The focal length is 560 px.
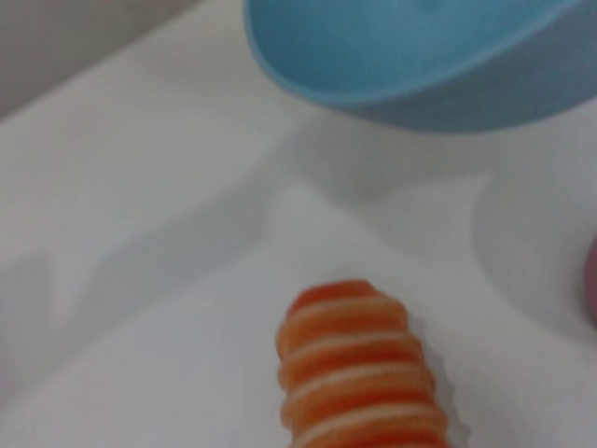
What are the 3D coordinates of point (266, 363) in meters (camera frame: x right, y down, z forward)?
(-0.019, 0.068, 0.278)

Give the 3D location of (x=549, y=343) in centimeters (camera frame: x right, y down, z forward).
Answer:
(10.4, 5.0, 24.3)

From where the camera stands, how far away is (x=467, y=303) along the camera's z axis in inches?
10.44

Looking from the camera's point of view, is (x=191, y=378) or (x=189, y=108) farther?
(x=189, y=108)

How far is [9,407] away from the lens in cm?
31.1

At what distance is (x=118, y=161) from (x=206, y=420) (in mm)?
229

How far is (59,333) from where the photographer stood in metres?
0.333

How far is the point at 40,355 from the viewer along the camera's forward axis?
0.327 meters

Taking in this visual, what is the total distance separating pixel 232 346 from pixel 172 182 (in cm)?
14.6

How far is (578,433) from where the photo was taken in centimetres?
21.7

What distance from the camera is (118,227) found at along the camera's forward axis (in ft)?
1.239

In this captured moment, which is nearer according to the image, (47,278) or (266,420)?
(266,420)

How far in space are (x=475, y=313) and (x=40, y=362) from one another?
0.786 feet

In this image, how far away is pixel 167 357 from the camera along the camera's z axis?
11.81 inches

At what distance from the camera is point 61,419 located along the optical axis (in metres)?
0.296

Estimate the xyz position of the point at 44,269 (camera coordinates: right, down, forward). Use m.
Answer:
(-0.170, 0.029, 0.372)

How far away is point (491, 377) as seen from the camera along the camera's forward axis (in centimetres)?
24.1

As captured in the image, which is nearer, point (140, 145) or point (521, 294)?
point (521, 294)

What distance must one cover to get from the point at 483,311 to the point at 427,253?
43 millimetres

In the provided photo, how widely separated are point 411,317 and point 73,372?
0.614 feet

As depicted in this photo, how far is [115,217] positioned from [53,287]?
59 mm
